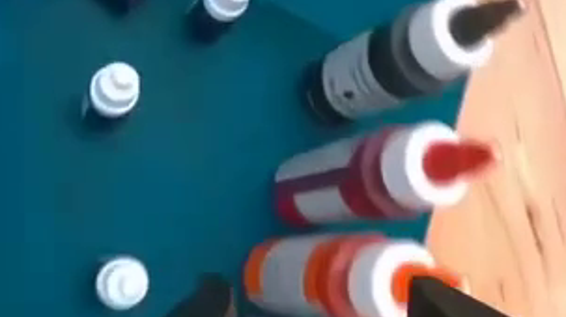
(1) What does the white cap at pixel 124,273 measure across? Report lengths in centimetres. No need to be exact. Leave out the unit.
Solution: 2
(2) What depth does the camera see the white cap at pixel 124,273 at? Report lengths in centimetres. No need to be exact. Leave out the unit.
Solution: 24
